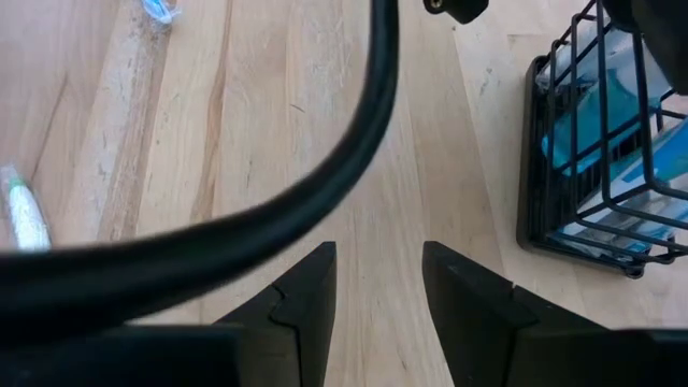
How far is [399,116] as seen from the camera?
0.851 feet

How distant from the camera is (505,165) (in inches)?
9.78

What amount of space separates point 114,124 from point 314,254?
9.00 inches

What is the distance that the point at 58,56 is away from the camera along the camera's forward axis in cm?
26.5

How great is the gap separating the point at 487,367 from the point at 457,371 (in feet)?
0.053

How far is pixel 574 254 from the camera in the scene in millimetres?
213

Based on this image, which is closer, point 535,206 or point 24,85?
point 535,206

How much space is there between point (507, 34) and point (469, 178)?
0.146 metres

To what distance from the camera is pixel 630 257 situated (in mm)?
207

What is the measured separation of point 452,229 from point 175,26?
10.61 inches

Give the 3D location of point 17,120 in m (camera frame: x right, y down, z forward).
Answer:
(-0.232, -0.053, 0.243)

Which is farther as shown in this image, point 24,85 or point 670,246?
point 24,85

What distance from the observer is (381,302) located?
21.0cm

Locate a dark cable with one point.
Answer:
(321, 184)

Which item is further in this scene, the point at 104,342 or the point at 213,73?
the point at 213,73

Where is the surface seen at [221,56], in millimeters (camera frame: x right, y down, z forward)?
(-98, -110, 272)

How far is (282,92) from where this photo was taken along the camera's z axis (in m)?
0.262

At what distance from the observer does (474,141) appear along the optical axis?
0.254 m
